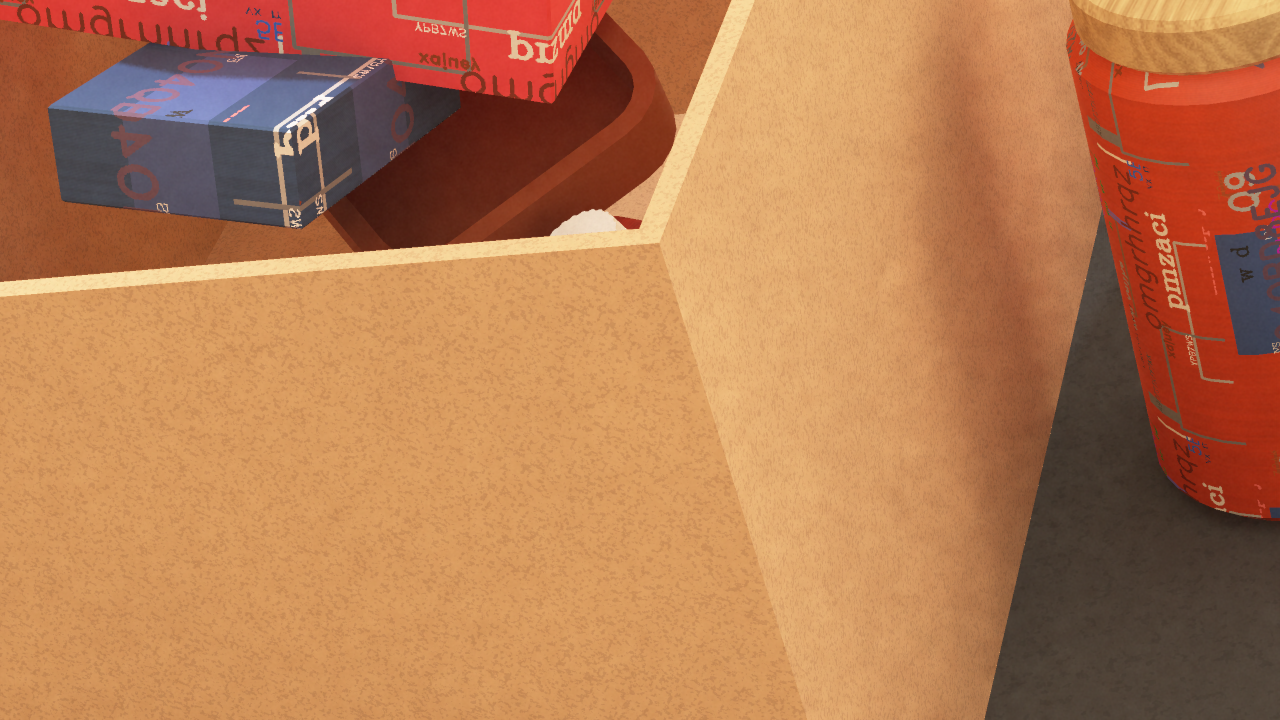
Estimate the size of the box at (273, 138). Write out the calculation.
Actual size ≈ 9.6 cm
Edge pixels: (50, 124), (408, 147)
Size in the image = √((408 - 50)² + (147 - 124)²) = 359 px
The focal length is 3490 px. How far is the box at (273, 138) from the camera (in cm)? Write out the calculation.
Depth = focal length × actual size / size in the image = 3490 × 9.6 / 359 = 93.3 cm
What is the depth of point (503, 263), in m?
0.67
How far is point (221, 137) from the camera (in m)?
0.90
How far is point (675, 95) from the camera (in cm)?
112.0
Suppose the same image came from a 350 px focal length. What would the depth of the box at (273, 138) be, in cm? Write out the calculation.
Depth = focal length × actual size / size in the image = 350 × 9.6 / 359 = 9.4 cm
